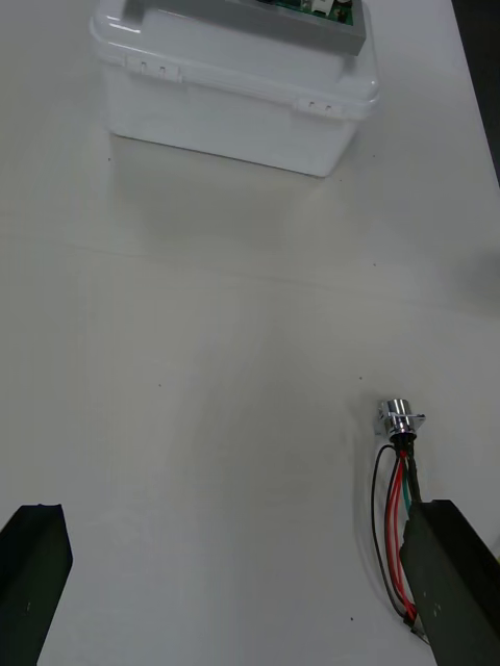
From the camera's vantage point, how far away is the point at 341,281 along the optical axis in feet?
1.32

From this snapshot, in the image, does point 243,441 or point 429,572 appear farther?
point 243,441

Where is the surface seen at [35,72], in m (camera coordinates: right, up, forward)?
(-0.222, 0.274, 0.425)

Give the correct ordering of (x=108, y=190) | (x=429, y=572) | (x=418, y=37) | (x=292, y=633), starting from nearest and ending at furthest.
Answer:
1. (x=429, y=572)
2. (x=292, y=633)
3. (x=108, y=190)
4. (x=418, y=37)

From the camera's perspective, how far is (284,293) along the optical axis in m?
0.38

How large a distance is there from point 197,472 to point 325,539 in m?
0.11

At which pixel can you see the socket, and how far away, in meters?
[398, 416], 0.333 meters

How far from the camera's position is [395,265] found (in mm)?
425

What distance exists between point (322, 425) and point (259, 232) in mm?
194

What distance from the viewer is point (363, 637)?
282 mm

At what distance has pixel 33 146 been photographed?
1.270 feet

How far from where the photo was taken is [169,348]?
33.6 centimetres

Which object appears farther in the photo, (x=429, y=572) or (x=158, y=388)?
(x=158, y=388)

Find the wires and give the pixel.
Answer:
(394, 510)

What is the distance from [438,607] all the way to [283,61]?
37.5 centimetres

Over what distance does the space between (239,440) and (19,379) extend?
0.17m

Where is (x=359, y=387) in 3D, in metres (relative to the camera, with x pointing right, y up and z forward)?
(0.100, -0.050, 0.360)

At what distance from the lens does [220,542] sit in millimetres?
287

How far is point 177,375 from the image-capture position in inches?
12.94
